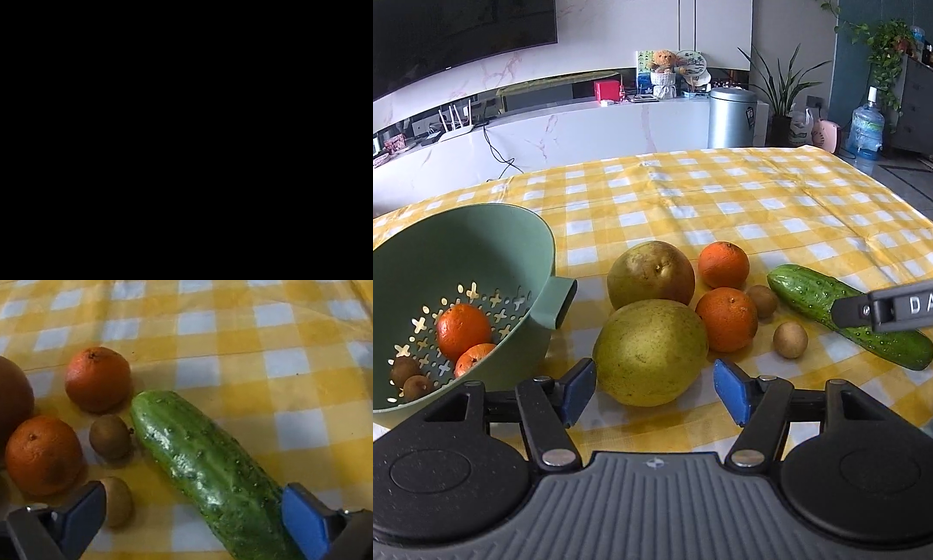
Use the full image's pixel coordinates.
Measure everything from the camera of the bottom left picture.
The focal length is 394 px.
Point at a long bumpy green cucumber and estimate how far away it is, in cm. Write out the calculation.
Pixel: (216, 477)
Opposite edges: (196, 508), (254, 460)
Apparent size = √((254 − 196)² + (508 − 460)²) = 75 px
Real size ≈ 3.6 cm
Distance from the camera = focal length × real size / apparent size = 394 × 3.6 / 75 = 18.9 cm
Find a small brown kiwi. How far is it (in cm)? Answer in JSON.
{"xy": [117, 500], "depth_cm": 19.4}
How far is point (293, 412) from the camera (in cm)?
24.0
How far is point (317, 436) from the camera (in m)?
0.23
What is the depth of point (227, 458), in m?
0.19
